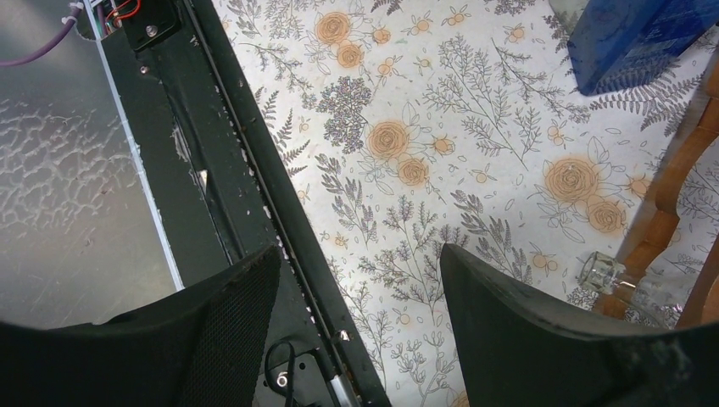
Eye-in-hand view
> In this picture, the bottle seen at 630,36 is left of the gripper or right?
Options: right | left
right
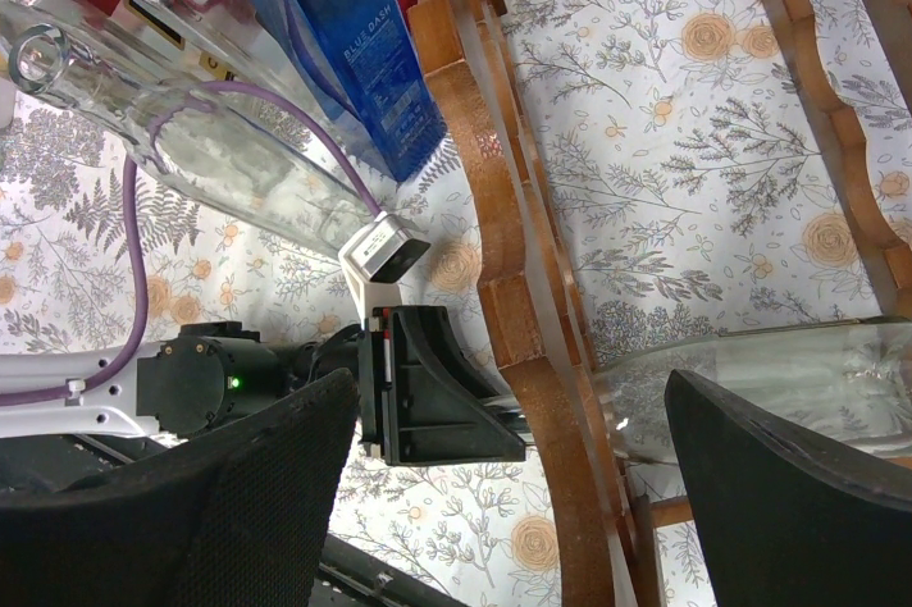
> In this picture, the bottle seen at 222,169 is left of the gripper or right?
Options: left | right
left
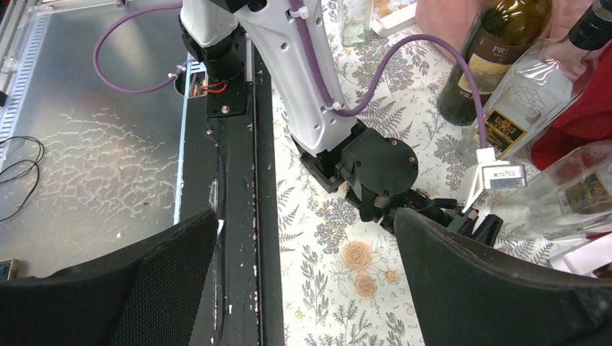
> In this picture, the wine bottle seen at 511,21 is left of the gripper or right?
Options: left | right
right
